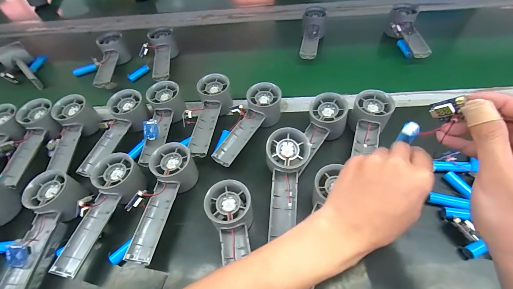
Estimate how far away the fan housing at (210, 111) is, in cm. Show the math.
Edges: (216, 73), (204, 157)
Actual size ~ 14.9 cm
Size in pixels = sqrt((216 - 204)**2 + (157 - 73)**2) = 85 px
Focal length ~ 250 px
Depth = focal length * actual size / size in pixels = 250 * 14.9 / 85 = 43.8 cm
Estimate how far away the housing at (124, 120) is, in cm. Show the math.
Edges: (133, 89), (89, 177)
Actual size ~ 16.7 cm
Size in pixels = sqrt((133 - 89)**2 + (177 - 89)**2) = 98 px
Depth = focal length * actual size / size in pixels = 250 * 16.7 / 98 = 42.6 cm
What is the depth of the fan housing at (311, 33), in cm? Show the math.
Edges: (315, 6), (310, 59)
Actual size ~ 12.0 cm
Size in pixels = sqrt((315 - 310)**2 + (59 - 6)**2) = 53 px
Depth = focal length * actual size / size in pixels = 250 * 12.0 / 53 = 56.6 cm
